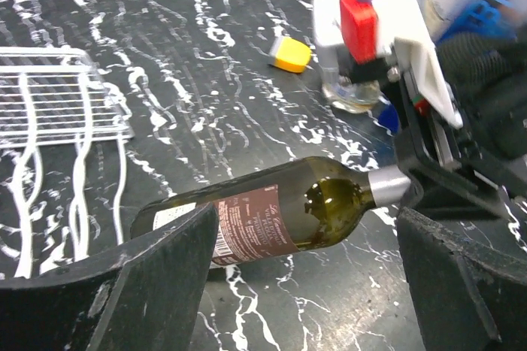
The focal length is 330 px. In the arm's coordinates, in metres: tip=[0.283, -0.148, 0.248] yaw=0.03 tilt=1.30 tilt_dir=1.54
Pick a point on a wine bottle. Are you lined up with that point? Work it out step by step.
Wine bottle: pixel (292, 207)
Where the gripper would land if lowered vertically: (273, 254)
Offset right in the picture ≈ 0.009 m
Offset up in the picture ≈ 0.028 m
Picture right, in the arm's axes = (cos(yaw), sin(yaw)) = (cos(0.03), sin(0.03)) = (1.000, 0.030)
Picture up, in the arm's axes = (-sin(yaw), cos(yaw)) = (-0.030, 1.000)
Move = offset right · picture right + offset up · picture up = 0.009 · (1.000, 0.030) + 0.028 · (-0.030, 1.000) = (0.008, 0.028) m
Target = tip + move = (0.283, -0.148) + (0.008, 0.028) = (0.291, -0.120) m
Length of the move = √(0.008² + 0.028²) = 0.029 m
Lined up (within 0.02 m)? 0.029 ≥ 0.02, so no
